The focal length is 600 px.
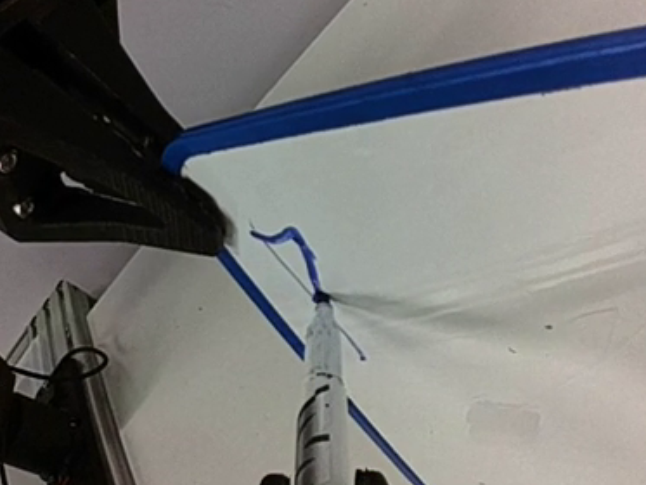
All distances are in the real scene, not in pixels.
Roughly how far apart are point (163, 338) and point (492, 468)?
358mm

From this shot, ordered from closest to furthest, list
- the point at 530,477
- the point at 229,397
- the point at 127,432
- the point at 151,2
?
the point at 530,477 < the point at 229,397 < the point at 127,432 < the point at 151,2

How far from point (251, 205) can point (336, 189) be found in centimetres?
2.8

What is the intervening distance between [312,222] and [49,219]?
86 millimetres

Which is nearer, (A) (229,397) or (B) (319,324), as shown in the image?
(B) (319,324)

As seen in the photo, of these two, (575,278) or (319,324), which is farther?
(319,324)

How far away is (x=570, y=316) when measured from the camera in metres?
0.11

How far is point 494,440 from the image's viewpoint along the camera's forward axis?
0.17 metres

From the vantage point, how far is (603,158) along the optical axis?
8.1 centimetres

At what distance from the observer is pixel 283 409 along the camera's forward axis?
1.217ft

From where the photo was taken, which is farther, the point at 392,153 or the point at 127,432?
the point at 127,432

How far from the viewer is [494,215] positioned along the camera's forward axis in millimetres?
101

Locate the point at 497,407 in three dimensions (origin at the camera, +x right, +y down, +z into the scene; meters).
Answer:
(0.047, 0.045, 0.154)

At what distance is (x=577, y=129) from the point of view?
8.0 cm

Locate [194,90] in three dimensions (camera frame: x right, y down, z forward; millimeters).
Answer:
(-127, -148, 566)

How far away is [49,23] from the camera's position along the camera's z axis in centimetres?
14.4

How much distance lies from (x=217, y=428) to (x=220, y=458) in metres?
0.02

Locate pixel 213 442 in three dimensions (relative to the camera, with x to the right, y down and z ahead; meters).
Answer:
(-0.075, 0.139, 0.396)

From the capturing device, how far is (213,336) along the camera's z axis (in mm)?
450

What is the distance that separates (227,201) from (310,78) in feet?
1.40

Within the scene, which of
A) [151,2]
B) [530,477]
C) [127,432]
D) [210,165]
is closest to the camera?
[210,165]

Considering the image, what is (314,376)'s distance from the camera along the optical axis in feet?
0.41

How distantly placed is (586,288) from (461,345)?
4.2 centimetres
